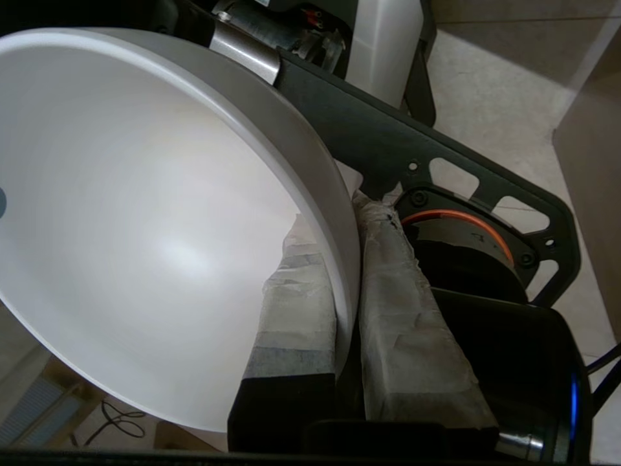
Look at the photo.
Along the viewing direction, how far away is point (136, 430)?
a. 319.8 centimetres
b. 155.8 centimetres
b
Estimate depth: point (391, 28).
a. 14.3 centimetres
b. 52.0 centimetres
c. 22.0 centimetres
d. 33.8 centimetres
b
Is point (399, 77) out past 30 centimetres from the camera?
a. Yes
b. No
a
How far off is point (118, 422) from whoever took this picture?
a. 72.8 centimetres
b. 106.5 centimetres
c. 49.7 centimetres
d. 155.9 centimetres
d
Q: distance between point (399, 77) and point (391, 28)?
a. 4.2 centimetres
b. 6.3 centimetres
b
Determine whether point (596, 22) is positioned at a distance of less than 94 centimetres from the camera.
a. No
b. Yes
b
